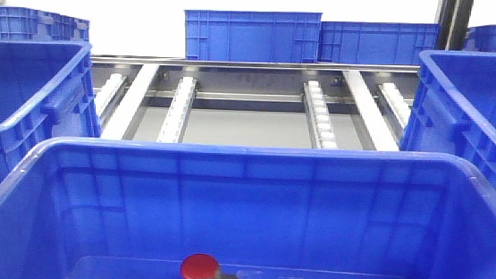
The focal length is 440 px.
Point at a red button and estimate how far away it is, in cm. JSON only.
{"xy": [198, 266], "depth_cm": 43.1}
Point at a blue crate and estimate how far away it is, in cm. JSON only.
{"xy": [219, 35], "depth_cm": 142.9}
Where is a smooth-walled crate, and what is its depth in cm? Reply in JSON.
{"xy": [22, 92], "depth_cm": 78.5}
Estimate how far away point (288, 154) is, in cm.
43.9
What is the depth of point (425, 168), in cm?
43.5
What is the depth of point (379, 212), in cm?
46.6
